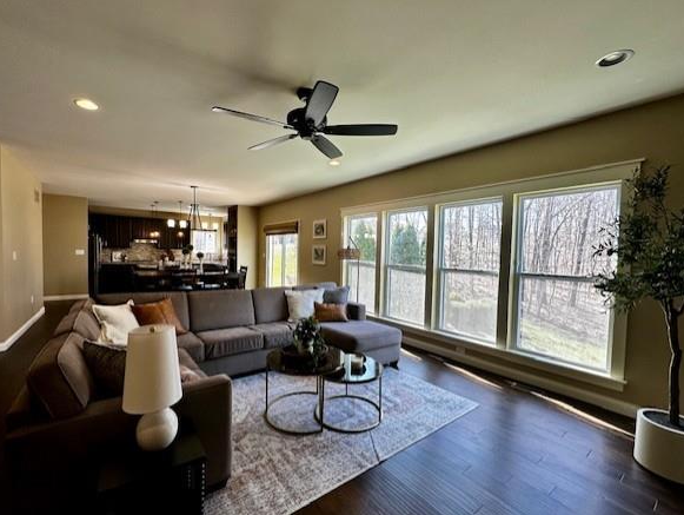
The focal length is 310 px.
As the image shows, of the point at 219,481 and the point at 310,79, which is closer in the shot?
the point at 219,481

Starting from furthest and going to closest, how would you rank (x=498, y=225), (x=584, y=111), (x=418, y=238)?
1. (x=418, y=238)
2. (x=498, y=225)
3. (x=584, y=111)

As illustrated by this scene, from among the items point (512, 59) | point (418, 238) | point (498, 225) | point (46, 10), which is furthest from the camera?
point (418, 238)

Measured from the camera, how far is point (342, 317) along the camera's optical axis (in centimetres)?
413

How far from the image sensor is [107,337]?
248 cm

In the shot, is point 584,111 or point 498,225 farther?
point 498,225

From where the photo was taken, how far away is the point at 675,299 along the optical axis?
2.61 metres

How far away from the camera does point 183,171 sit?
16.7 ft

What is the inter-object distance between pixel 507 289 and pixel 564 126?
1763 mm

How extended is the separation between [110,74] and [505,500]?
12.8ft

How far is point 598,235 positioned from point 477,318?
1.55m

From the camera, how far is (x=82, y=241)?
7.90m

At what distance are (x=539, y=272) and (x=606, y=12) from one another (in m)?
2.36

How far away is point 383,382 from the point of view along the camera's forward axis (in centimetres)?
334

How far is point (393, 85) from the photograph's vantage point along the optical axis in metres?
2.46

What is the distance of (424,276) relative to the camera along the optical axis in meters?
4.66

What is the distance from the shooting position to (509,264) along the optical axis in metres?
3.65

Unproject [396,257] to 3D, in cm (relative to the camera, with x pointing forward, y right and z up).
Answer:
(512, 87, 0)

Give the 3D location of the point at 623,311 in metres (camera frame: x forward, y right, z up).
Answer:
(2.52, 2.21, -0.43)

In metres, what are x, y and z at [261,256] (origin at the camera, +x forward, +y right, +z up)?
(9.00, -2.34, 0.03)

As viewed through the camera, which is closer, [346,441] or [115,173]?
[346,441]

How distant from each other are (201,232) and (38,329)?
7.08 meters

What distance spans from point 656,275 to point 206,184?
646 centimetres
